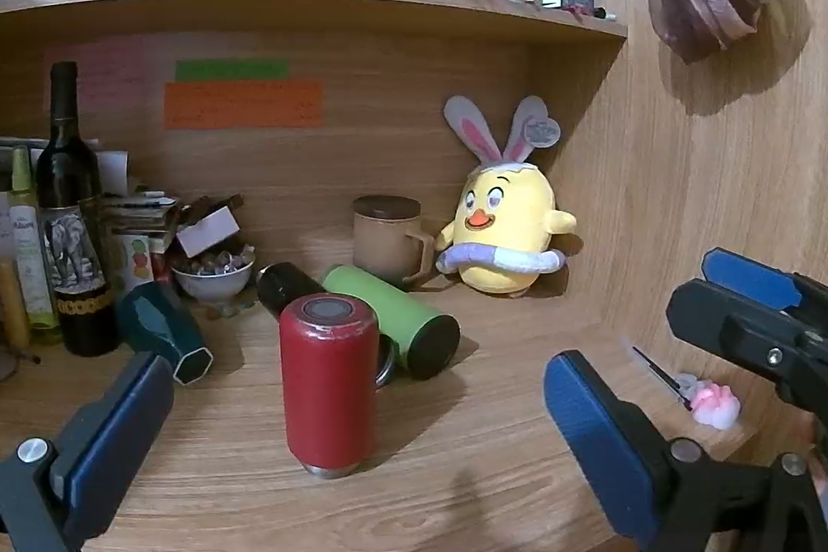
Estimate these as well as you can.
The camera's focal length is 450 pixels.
If someone slid the red cup at x=331, y=384 over to the yellow plush chick, would it travel up or down in the frame?
up
From the camera's view, to reach the wine bottle at x=72, y=223, which way must the red cup at x=331, y=384 travel horizontally?
left
The camera is staying still. Which way should the teal cup at x=167, y=333 move so it's centred from side to side in the photo?
right
To place the bowl at x=215, y=284 at the green bottle at x=393, y=318, which direction across the image would it travel, left or right?
right
Image-space vertical direction needed to move the tan mug onto the red cup at x=331, y=384: up or down?
down
To bring the green bottle at x=393, y=318 over to the wine bottle at x=72, y=223, does the robot need to move it down or up in the image?
up
With the gripper camera view in mind, would the red cup at x=331, y=384 be wider than 3 centimetres? True or false?
True
